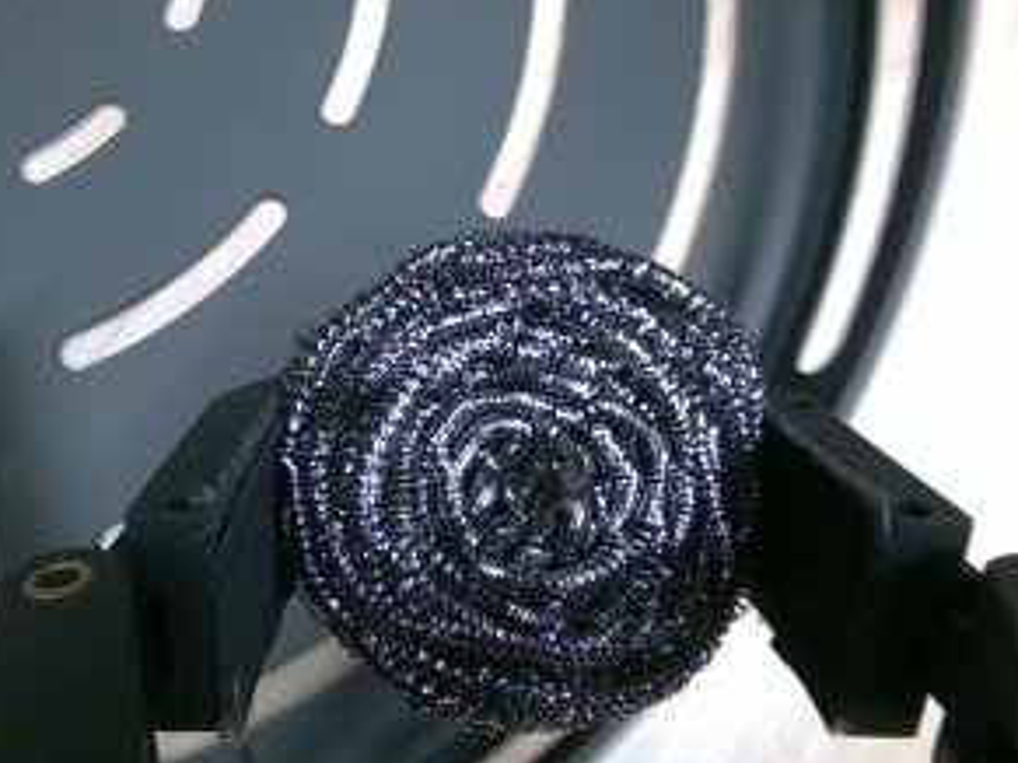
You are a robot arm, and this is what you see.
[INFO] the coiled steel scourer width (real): 5.3 centimetres
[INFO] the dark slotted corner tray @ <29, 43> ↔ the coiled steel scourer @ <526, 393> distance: 15.1 centimetres
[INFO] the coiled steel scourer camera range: 8.3 centimetres
